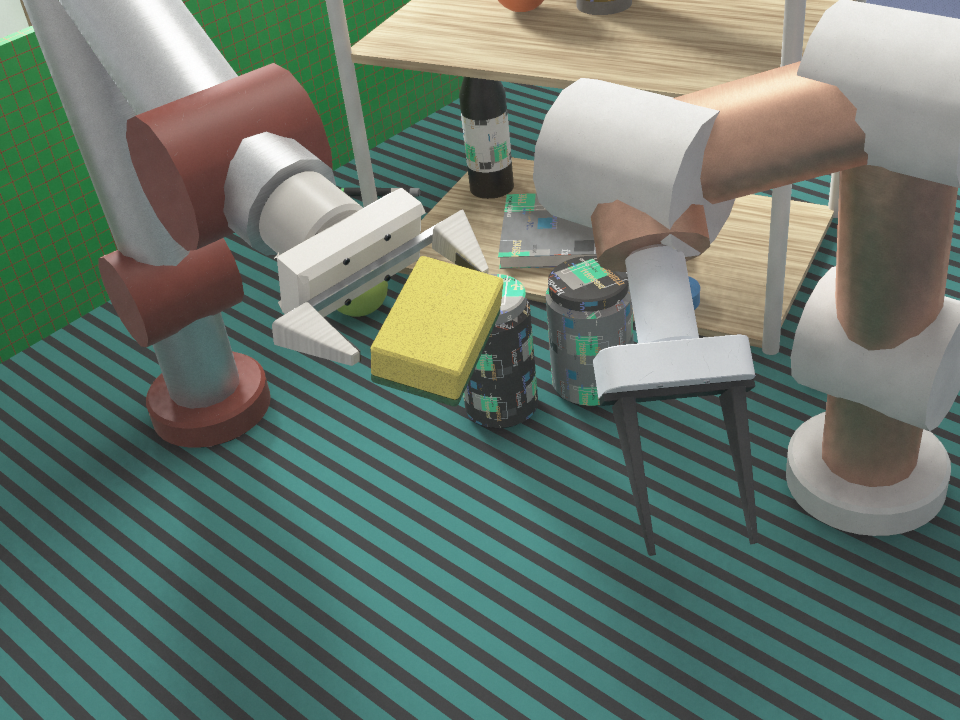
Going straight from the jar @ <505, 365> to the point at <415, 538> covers 191 mm.
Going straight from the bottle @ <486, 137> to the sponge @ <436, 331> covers 842 mm.
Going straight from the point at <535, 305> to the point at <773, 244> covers 308 mm.
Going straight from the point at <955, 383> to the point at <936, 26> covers 336 mm.
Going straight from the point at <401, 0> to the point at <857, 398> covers 1077 mm.
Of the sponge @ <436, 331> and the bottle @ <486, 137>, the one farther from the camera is the bottle.
